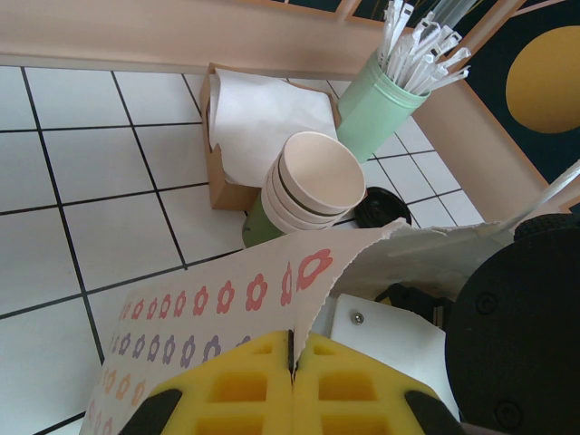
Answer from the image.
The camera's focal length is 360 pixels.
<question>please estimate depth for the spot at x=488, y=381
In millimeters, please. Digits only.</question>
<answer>86</answer>
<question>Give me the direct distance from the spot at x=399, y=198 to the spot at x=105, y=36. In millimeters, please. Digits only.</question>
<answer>481</answer>
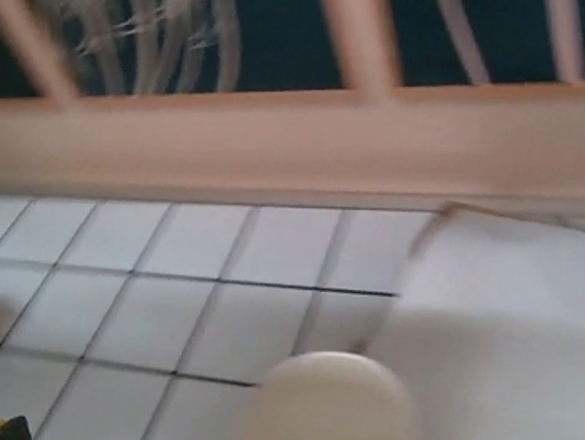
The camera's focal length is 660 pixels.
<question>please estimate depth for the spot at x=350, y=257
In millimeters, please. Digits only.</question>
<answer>599</answer>
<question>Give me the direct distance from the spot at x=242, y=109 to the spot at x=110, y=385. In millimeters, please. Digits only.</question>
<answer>281</answer>
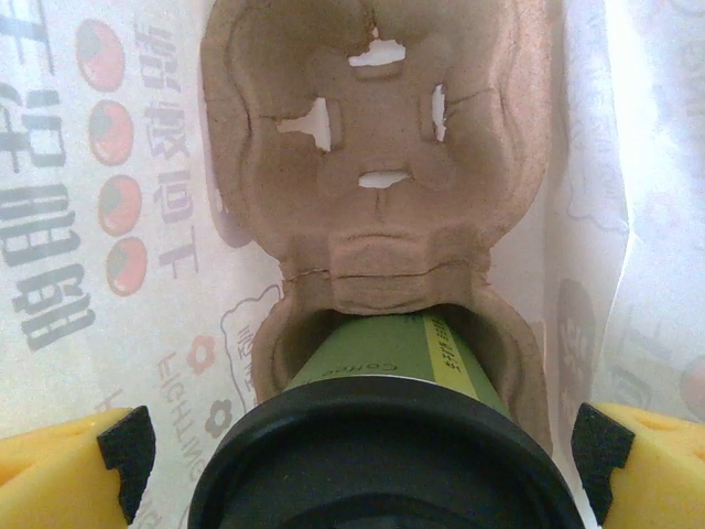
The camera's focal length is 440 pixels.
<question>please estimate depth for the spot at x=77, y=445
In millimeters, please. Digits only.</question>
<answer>72</answer>
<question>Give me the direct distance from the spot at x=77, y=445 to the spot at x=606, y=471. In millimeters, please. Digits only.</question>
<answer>95</answer>
